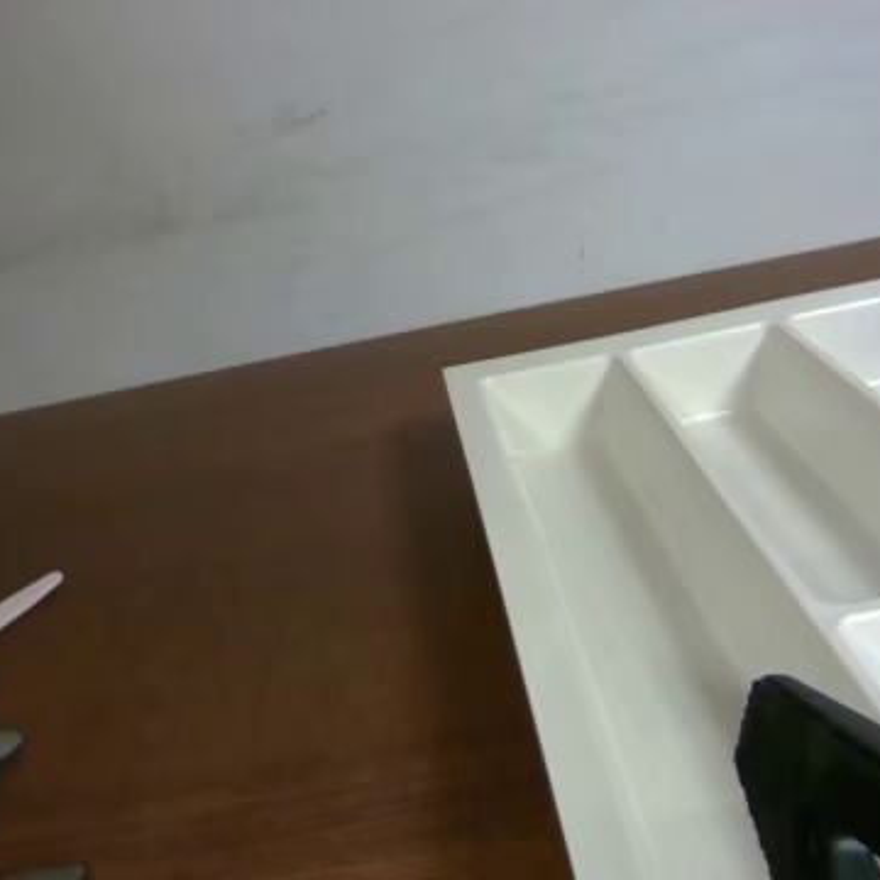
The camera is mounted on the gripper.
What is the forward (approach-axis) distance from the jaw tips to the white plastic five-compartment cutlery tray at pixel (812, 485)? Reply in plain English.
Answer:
To be level with the white plastic five-compartment cutlery tray at pixel (812, 485), the gripper must still advance 0.250m.
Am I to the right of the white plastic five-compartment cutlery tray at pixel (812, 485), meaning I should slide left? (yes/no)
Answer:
no
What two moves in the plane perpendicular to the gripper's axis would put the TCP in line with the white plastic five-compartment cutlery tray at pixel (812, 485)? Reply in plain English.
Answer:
To line the gripper up with the white plastic five-compartment cutlery tray at pixel (812, 485) in its own frame, it should move 0.204m right and 0.107m down.
